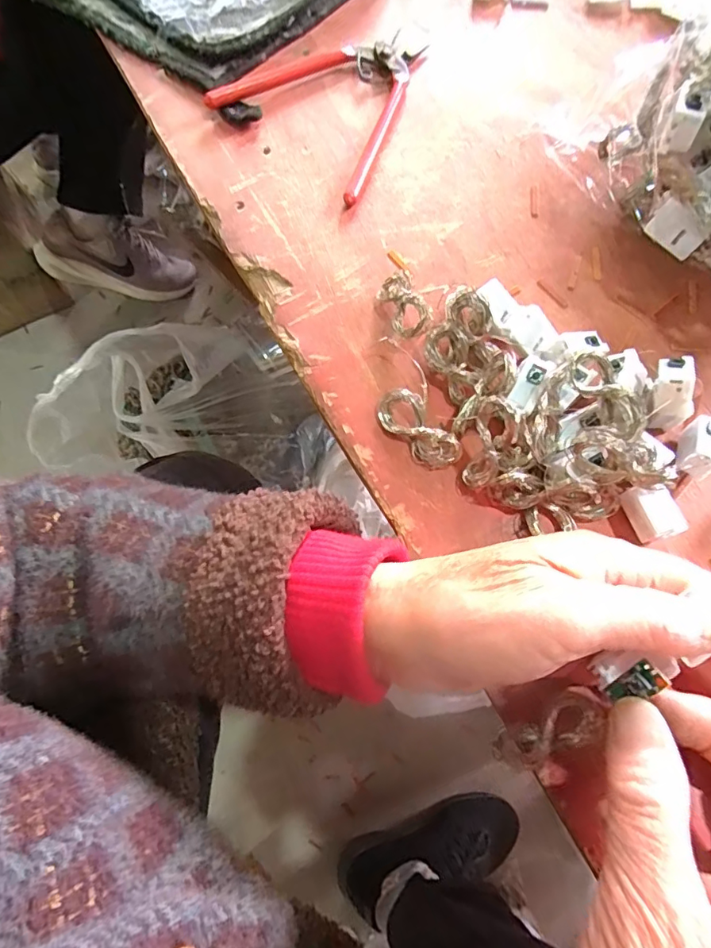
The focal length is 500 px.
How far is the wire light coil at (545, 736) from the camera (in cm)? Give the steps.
Edges: (501, 761), (602, 699)
Actual size parallel to the image plane ≈ 4.9 cm
Apparent size = √((602 − 501)² + (761 − 699)²) = 119 px
Depth = focal length × actual size / apparent size = 500 × 4.9 / 119 = 20.6 cm
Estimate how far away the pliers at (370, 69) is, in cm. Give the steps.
Edges: (204, 101), (429, 42)
Actual size parallel to the image plane ≈ 15.1 cm
Apparent size = √((429 − 204)² + (101 − 42)²) = 233 px
Depth = focal length × actual size / apparent size = 500 × 15.1 / 233 = 32.4 cm
